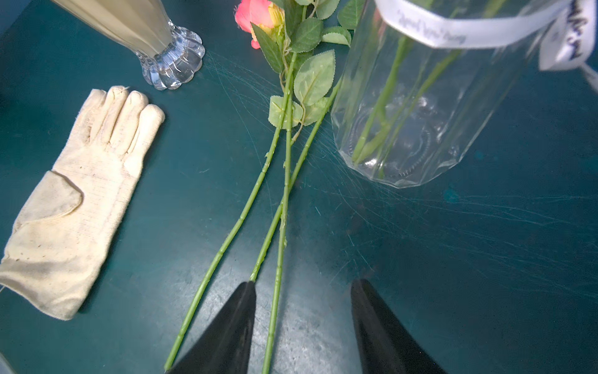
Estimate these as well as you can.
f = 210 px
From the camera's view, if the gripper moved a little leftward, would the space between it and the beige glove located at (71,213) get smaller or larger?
smaller

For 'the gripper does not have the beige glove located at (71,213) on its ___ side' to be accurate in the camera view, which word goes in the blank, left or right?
right

